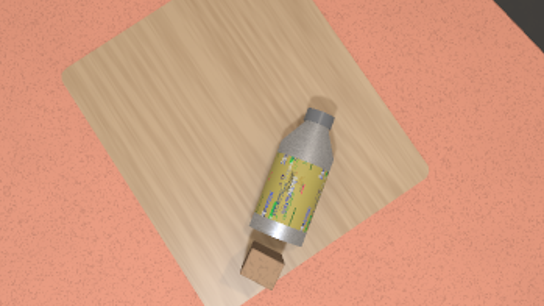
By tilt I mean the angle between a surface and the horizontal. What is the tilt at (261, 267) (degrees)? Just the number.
0
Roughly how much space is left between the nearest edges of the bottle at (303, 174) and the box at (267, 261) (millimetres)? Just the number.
13
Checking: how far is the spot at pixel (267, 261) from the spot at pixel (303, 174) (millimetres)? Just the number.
100
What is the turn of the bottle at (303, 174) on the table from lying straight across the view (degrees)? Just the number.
69
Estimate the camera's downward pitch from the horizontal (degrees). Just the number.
87
